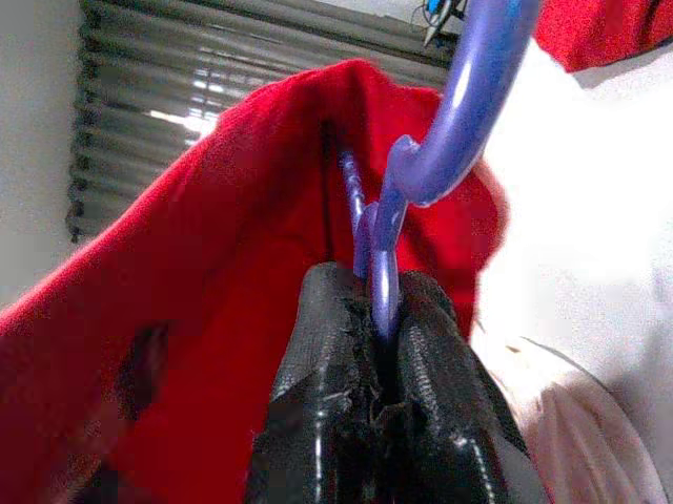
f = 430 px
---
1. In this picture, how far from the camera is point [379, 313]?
0.07 m
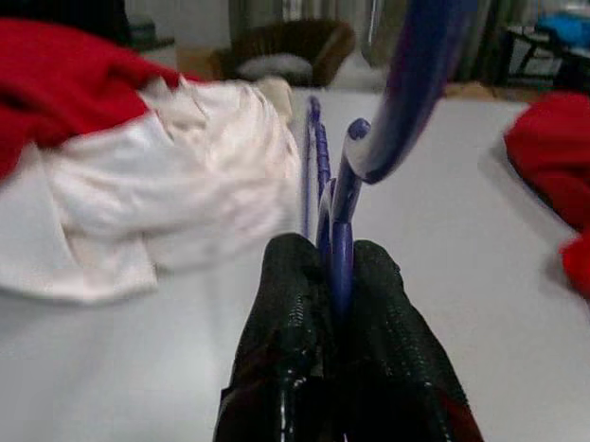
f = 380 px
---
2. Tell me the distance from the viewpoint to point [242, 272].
0.26 m
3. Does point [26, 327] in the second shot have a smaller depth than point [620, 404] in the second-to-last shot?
yep
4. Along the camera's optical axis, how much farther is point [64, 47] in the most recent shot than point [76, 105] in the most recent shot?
0.05 m
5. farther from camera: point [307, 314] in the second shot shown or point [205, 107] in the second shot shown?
point [205, 107] in the second shot shown
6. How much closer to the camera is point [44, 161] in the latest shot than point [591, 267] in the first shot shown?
0.07 m
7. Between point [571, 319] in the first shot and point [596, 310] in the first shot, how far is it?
0.03 m
